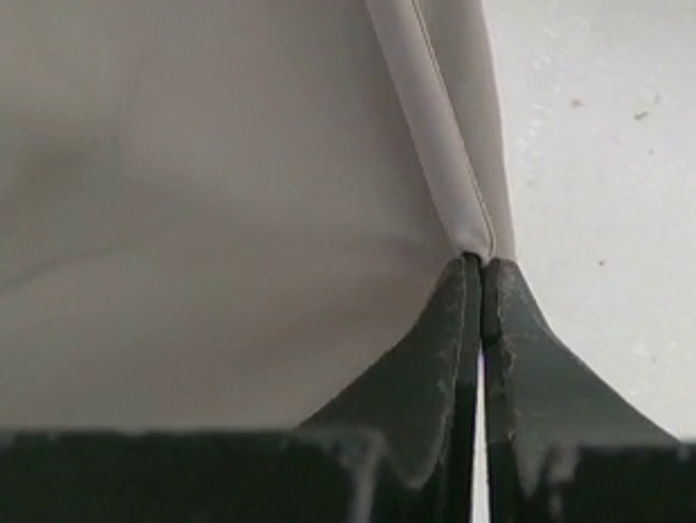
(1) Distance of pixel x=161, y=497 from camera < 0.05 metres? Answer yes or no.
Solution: yes
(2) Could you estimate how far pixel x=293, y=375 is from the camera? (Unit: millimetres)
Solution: about 190 millimetres
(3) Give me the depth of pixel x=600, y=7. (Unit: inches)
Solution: about 8.4 inches
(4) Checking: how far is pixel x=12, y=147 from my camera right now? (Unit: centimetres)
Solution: about 16.8 centimetres
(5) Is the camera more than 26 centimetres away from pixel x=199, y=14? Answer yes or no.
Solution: no
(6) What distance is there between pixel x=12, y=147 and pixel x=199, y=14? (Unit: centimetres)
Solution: about 4.3 centimetres
